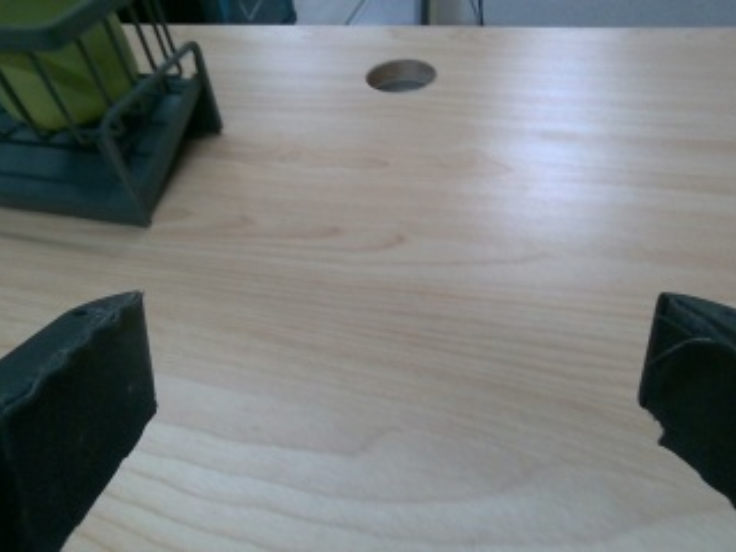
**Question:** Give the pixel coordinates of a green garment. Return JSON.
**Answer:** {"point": null}

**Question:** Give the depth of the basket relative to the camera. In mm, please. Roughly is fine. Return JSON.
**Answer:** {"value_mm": 284}

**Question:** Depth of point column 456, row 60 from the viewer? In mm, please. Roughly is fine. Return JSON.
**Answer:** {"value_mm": 357}

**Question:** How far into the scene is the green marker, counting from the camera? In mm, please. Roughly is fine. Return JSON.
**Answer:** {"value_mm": null}

